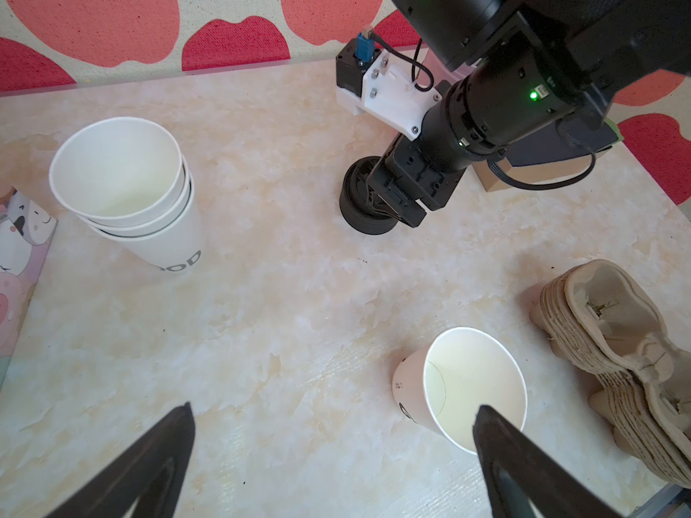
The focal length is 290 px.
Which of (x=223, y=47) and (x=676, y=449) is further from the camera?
(x=223, y=47)

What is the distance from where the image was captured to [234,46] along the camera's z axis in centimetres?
47.0

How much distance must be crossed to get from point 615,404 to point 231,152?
1.763 feet

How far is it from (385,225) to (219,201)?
0.219m

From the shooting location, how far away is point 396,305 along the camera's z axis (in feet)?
1.212

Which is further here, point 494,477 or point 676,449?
point 676,449

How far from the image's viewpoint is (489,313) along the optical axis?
1.284 feet

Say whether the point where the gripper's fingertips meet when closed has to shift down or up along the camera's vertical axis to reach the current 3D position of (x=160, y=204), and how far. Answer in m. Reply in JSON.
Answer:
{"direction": "up", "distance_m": 0.087}

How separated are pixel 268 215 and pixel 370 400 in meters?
0.245

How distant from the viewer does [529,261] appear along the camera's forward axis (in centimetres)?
43.5

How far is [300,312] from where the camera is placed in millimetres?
342

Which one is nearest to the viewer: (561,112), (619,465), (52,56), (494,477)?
(494,477)

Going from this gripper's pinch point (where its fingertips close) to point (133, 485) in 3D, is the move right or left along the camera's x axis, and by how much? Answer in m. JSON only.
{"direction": "left", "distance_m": 0.044}

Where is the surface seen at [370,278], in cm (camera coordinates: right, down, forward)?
(3.1, 2.3, 37.5)

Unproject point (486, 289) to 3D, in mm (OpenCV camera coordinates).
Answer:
(190, 38, 404)

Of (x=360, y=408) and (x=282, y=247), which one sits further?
(x=282, y=247)

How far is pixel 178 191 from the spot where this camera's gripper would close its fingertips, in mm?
206

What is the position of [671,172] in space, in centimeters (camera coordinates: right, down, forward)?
(62.5, -15.6, 58.5)

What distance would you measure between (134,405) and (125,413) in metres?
0.010

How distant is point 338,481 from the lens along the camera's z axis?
0.950 feet

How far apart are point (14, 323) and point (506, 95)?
455mm

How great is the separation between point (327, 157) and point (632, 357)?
0.420 m

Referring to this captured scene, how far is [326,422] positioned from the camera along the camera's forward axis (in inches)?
12.04

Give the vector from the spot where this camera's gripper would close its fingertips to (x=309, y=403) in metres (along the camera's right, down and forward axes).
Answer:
(-0.034, 0.094, 0.214)

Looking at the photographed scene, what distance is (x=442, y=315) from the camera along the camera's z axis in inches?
14.83

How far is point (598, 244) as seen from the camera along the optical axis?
47.4 cm

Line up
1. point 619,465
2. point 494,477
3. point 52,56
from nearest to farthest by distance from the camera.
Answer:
point 494,477 → point 619,465 → point 52,56
